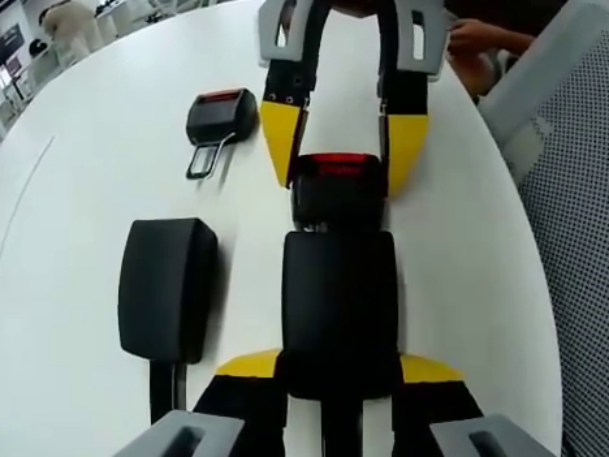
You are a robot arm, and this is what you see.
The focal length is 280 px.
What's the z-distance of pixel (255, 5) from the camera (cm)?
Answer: 39.7 centimetres
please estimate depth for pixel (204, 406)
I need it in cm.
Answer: 6.6 centimetres
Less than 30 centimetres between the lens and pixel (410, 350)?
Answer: Yes
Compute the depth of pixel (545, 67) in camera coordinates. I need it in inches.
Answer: 5.3 inches
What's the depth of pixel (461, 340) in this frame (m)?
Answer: 0.123 metres
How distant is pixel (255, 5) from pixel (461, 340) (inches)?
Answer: 23.3 inches
